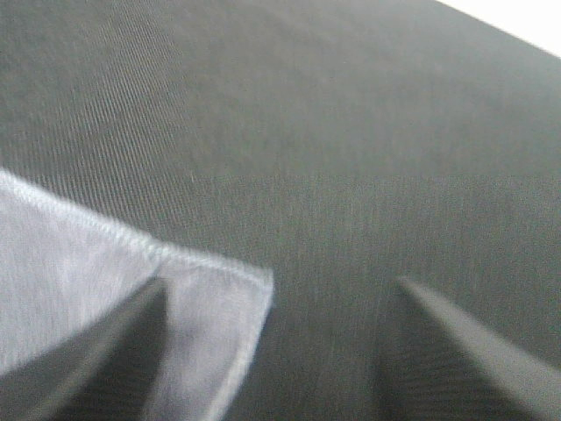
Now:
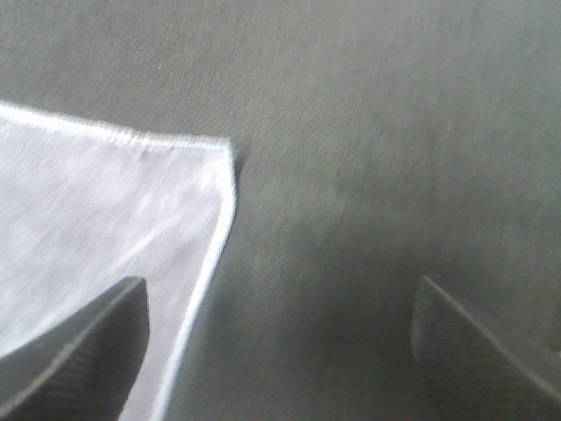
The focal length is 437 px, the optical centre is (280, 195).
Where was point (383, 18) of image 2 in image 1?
[407, 177]
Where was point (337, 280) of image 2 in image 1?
out of view
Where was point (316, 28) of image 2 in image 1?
[341, 171]
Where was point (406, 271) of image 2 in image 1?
out of view
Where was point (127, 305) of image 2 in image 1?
on the gripper
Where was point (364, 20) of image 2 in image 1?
[388, 175]
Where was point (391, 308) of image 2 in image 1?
out of view
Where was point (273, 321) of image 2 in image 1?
out of view
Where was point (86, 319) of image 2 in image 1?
on the gripper
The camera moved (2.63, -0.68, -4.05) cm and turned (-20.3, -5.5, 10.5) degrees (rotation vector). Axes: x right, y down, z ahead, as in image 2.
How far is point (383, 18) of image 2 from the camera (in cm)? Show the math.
In image 1: (407, 177)
Lens distortion: small
Corrected for the turn = (407, 177) rotated by (20.3, 5.5, -10.5) degrees = (447, -22)
Disparity in x = 447 − 383 = 64 px
Pixels from centre = 447 − 280 = 167 px
Depth = (focal length × move right − pixels from centre × move ahead) ÷ disparity = (437 × 2.63 − 167 × (-4.05)) ÷ 64 = (1149.31 − (-676.35)) ÷ 64 = 1825.66 ÷ 64 = 28.5 cm
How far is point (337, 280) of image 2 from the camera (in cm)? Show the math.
In image 1: out of view, so can't triangulate
Depth by eye ≈ 21.2 cm
